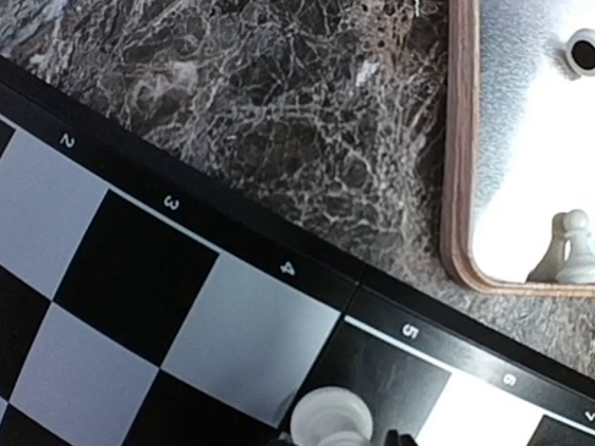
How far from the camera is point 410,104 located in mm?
136

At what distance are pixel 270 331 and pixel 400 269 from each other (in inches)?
1.63

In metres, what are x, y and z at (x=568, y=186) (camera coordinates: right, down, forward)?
(0.083, -0.010, 0.137)

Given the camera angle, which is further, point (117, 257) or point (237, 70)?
point (237, 70)

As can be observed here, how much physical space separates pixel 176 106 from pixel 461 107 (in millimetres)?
78

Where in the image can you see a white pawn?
[340, 426]

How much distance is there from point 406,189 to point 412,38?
0.150 feet

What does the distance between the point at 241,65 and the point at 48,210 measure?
0.065m

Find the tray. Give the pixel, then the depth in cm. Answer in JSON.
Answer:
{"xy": [455, 136], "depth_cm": 12.7}

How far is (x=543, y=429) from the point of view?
0.117m

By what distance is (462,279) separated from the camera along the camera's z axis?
124mm

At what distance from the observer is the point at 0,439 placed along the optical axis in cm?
10.9

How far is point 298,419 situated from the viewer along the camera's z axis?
0.361 ft

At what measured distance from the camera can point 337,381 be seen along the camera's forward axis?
0.377 ft

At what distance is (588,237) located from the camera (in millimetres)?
136

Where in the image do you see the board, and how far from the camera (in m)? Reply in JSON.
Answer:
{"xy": [55, 324], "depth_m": 0.112}

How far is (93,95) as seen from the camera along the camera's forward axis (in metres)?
0.131

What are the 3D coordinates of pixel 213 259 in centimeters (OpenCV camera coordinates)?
(-2.0, 0.8, 11.5)

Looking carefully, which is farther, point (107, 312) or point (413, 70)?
point (413, 70)
